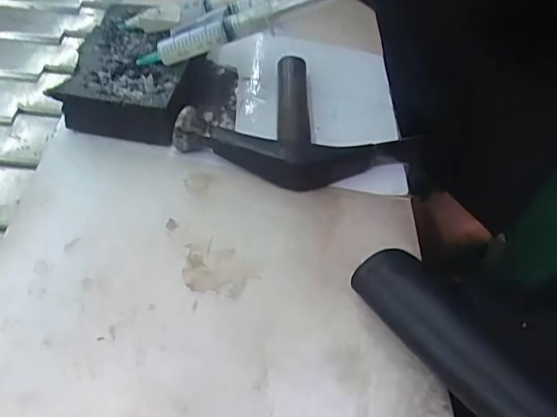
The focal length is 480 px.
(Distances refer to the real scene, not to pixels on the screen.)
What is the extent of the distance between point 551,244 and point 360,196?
1456 mm

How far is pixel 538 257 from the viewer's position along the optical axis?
155.6 centimetres

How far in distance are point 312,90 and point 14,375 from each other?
0.286m

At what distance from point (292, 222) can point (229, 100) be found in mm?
124

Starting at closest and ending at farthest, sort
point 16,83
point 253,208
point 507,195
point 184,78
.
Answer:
point 253,208
point 184,78
point 16,83
point 507,195

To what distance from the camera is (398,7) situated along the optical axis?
0.381 m

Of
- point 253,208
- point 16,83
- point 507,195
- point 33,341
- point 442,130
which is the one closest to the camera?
point 33,341

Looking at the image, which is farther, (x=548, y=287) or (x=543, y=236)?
(x=543, y=236)

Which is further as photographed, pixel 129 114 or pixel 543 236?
pixel 543 236

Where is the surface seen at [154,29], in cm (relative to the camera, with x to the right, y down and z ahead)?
(-9.5, -13.7, 36.2)

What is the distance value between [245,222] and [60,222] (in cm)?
11.2

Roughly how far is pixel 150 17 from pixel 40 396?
26.9 cm

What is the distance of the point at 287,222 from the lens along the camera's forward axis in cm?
30.2

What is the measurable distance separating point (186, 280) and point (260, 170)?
91mm

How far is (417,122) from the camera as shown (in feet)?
2.369

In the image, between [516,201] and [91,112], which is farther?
[516,201]

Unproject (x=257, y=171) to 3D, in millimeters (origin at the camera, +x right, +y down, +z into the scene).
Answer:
(-14, -24, 320)

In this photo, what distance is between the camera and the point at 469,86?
640 millimetres

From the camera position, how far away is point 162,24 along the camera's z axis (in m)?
0.357

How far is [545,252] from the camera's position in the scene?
155.7 cm

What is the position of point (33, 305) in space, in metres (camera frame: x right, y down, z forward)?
(-0.129, 0.052, 0.249)

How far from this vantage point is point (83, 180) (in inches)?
12.01

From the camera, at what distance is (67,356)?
0.234 meters
